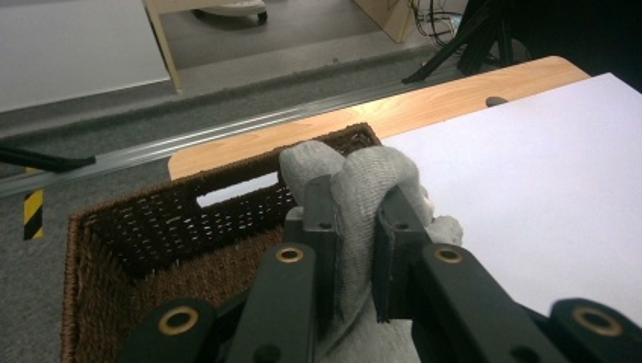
Compute the depth of the garment at pixel (364, 197) in camera coordinates.
90 mm
Calculate the distance from the surface at (40, 46) to the garment at pixel (364, 197).
1472 mm
camera to the surface at (40, 46) distance pls
1103 mm
Depth to the surface at (199, 220), please.
313 mm
Where along the depth axis is the surface at (71, 304), counting from the camera?
204 mm
Tell me the distance from the camera to the surface at (430, 46).
1824 mm
If I'm looking through this camera, how far away is the surface at (441, 21)?
1889 mm
The surface at (598, 241) and the surface at (383, 229): which of them is farther from the lens?
The surface at (598, 241)
